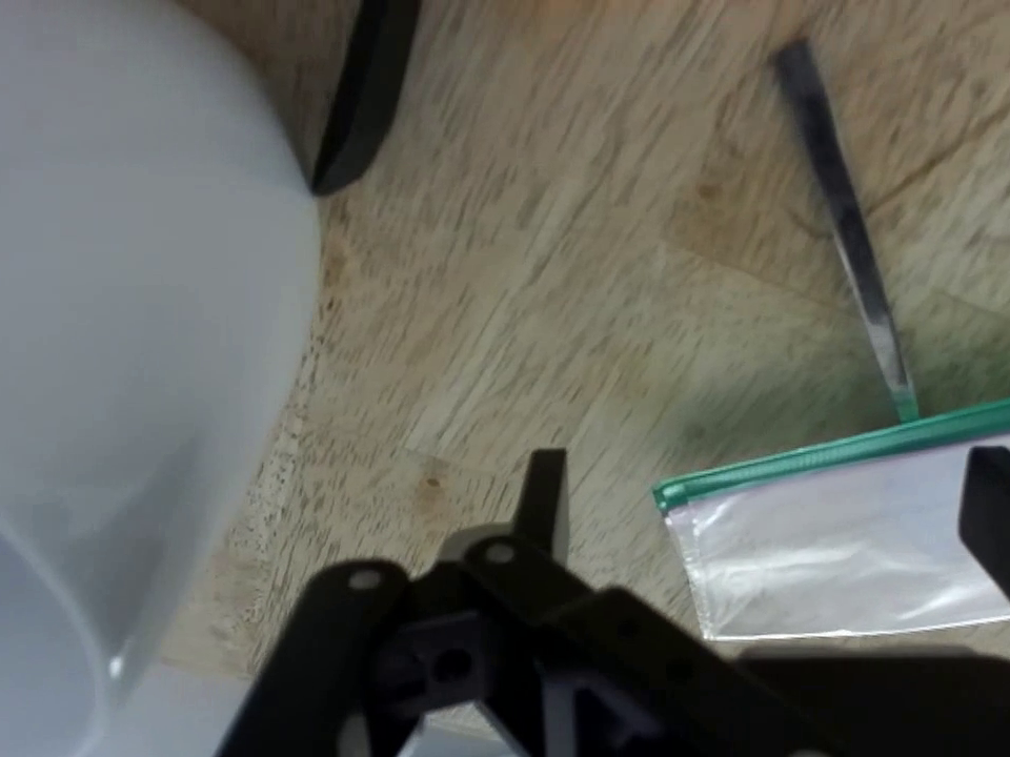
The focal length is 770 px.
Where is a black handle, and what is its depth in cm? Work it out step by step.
Position in the image: (368, 100)
Edges: (335, 88), (397, 105)
Apparent size = sqrt((397 - 335)^2 + (105 - 88)^2) = 64 px
Real size ≈ 1.2 cm
Distance from the camera = focal length * real size / apparent size = 770 * 1.2 / 64 = 14.4 cm
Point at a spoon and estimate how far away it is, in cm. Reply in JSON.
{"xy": [850, 225], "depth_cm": 16.4}
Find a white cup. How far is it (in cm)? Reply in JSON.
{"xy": [143, 211], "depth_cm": 9.6}
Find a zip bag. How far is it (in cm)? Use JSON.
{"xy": [847, 536], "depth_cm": 21.7}
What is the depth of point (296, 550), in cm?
23.7
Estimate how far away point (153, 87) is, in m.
0.108
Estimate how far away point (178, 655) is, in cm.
27.5
